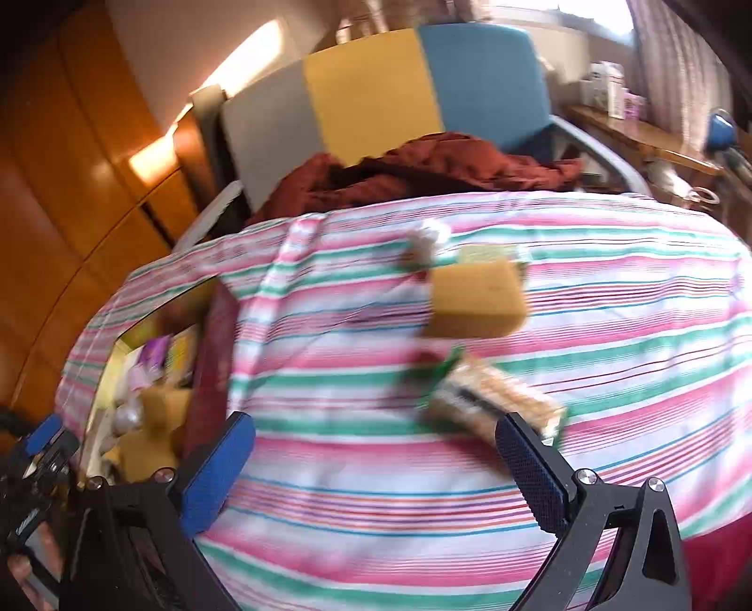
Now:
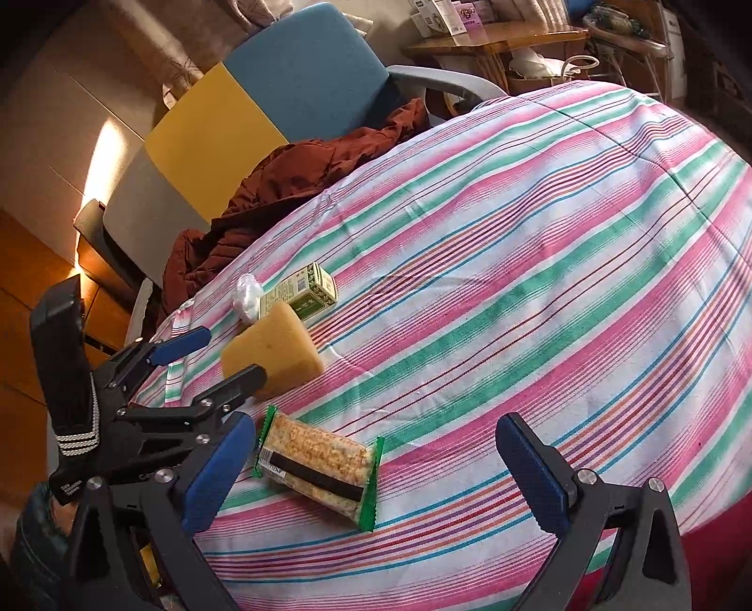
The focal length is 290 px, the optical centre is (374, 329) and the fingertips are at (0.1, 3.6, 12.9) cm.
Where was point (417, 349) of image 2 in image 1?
[592, 350]
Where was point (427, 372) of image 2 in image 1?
[598, 368]
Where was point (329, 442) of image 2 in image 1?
[531, 393]
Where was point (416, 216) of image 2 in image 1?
[593, 255]
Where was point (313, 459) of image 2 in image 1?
[512, 403]
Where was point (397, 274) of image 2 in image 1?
[579, 290]
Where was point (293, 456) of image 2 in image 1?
[486, 396]
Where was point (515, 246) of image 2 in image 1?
[658, 312]
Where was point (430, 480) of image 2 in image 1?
[594, 448]
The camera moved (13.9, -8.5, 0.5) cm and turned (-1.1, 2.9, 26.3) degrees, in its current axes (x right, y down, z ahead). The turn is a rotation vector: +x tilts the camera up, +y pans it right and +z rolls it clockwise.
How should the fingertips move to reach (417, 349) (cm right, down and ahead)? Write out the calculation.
Same point in image 1: (592, 350)
Lens distortion: too large to triangulate
Estimated depth ≈ 20.5 cm
Right of the camera = (x − centre x) × depth ÷ focal length = (417 − 374) × 20.5 ÷ 290 = 3.0 cm
Down from the camera = (y − centre y) × depth ÷ focal length = (349 − 329) × 20.5 ÷ 290 = 1.4 cm
Offset = (right, down, depth) − fingertips = (3.0, 1.4, 20.5) − (0.1, 3.6, 12.9) = (2.9, -2.2, 7.6) cm
Between the fingers? no
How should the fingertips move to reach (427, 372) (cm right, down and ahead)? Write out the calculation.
Same point in image 1: (598, 368)
Lens distortion: too large to triangulate
Estimated depth ≈ 19.4 cm
Right of the camera = (x − centre x) × depth ÷ focal length = (427 − 374) × 19.4 ÷ 290 = 3.5 cm
Down from the camera = (y − centre y) × depth ÷ focal length = (372 − 329) × 19.4 ÷ 290 = 2.9 cm
Offset = (right, down, depth) − fingertips = (3.5, 2.9, 19.4) − (0.1, 3.6, 12.9) = (3.4, -0.7, 6.5) cm
Between the fingers? no
